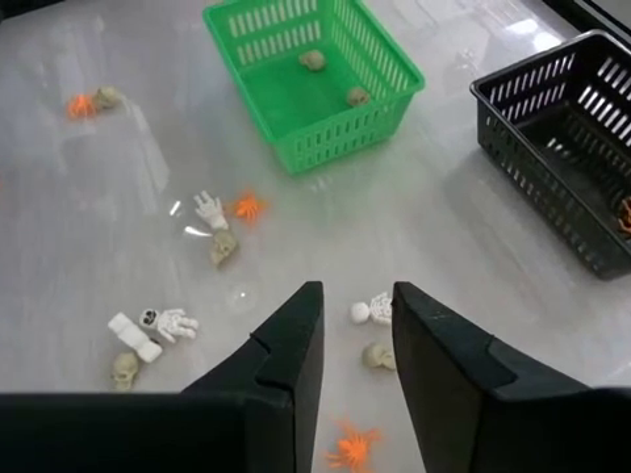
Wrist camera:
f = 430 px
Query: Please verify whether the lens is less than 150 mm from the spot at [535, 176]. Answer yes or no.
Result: No
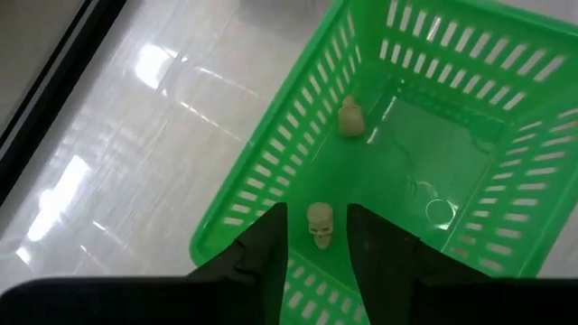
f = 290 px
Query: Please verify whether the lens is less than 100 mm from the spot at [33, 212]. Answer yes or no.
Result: No
